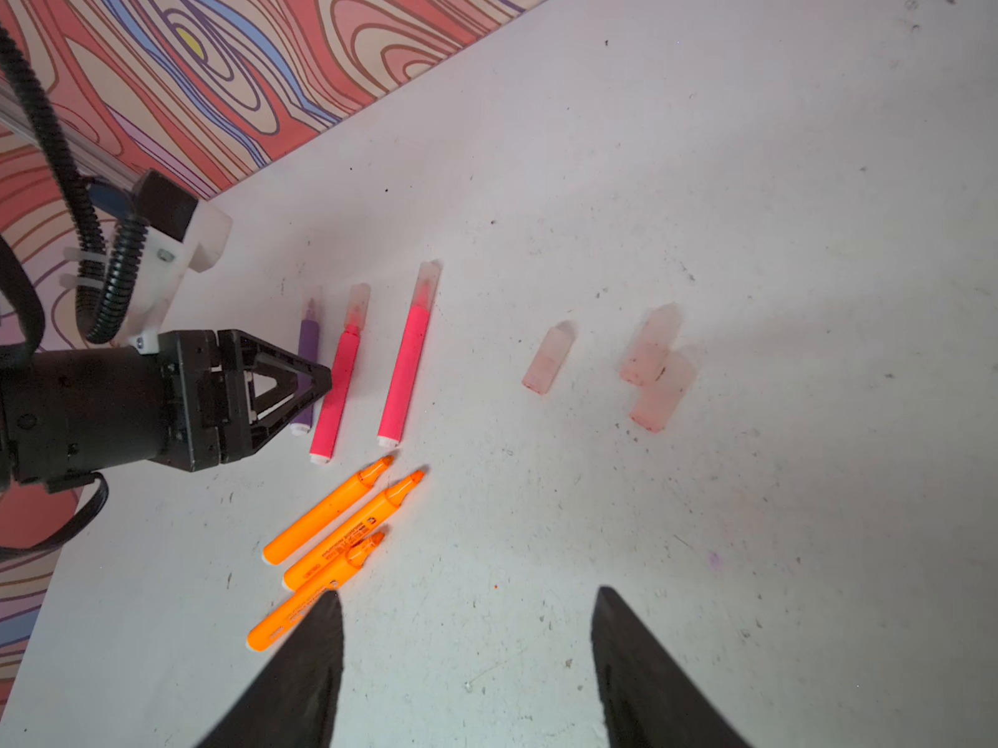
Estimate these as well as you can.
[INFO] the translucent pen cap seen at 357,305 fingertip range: 298 millimetres
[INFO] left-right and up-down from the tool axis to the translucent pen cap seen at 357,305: left by 84 millimetres, then down by 26 millimetres
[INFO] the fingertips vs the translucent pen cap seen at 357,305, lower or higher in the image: lower
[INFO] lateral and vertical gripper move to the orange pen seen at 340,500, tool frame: left by 78 millimetres, then down by 113 millimetres
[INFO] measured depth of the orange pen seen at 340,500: 285 millimetres
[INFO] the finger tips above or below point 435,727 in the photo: above
